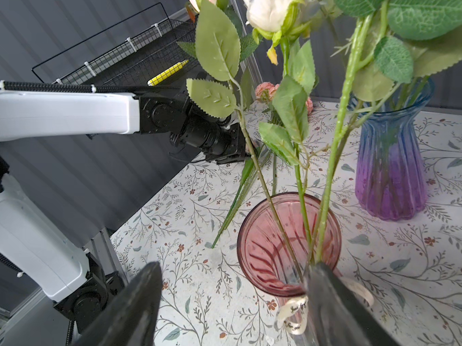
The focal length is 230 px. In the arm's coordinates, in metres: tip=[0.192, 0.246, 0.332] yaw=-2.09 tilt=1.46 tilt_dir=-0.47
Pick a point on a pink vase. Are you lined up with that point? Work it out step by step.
Pink vase: pixel (264, 257)
Where the gripper would land if lowered vertically: below the image
Gap right in the image ≈ -0.021 m
Gap up in the image ≈ 0.091 m
Image right, in the arm's axes = (cos(yaw), sin(yaw)) = (cos(-2.09), sin(-2.09)) = (-0.496, -0.868)
Image up, in the arm's axes = (-sin(yaw), cos(yaw)) = (0.868, -0.496)
Move = gap right × image right + gap up × image up = -0.021 × (-0.496, -0.868) + 0.091 × (0.868, -0.496) = (0.089, -0.027) m
New position = tip + move = (0.192, 0.246) + (0.089, -0.027) = (0.281, 0.219) m
Distance to move = √(0.089² + (-0.027)²) = 0.093 m
Lined up (within 0.02 m)? 0.093 ≥ 0.02, so no
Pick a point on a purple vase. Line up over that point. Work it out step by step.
Purple vase: pixel (389, 187)
Where the gripper would land if lowered vertically: below the image
Gap right in the image ≈ 0.164 m
Gap up in the image ≈ 0.204 m
Image right, in the arm's axes = (cos(yaw), sin(yaw)) = (cos(-2.09), sin(-2.09)) = (-0.496, -0.868)
Image up, in the arm's axes = (-sin(yaw), cos(yaw)) = (0.868, -0.496)
Move = gap right × image right + gap up × image up = 0.164 × (-0.496, -0.868) + 0.204 × (0.868, -0.496) = (0.096, -0.244) m
New position = tip + move = (0.192, 0.246) + (0.096, -0.244) = (0.288, 0.002) m
Distance to move = √(0.096² + (-0.244)²) = 0.262 m
Lined up to begin with (within 0.02 m)? 0.262 ≥ 0.02, so no
